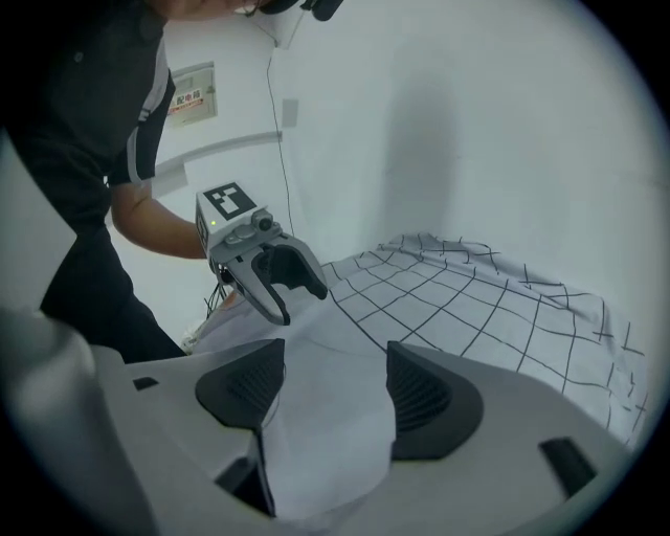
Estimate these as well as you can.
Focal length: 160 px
Looking at this photo, what's the depth of the spot at pixel <285, 327>?
25.0 cm
What's the z-distance of the spot at pixel <229, 157> from the camera?
79.1 cm
Estimate the distance from the camera to the spot at pixel <282, 133>.
86.3 cm
Need the farther of the spot at pixel <311, 310> and the spot at pixel <296, 369> from the camera.
The spot at pixel <311, 310>
How far from the camera would you say the spot at pixel <481, 240> is?
28.6 cm
Quick one: depth of the spot at pixel <366, 310>?
26.5 cm
How far is the spot at pixel <366, 310> located from the spot at pixel <282, 133>?
122.4 cm
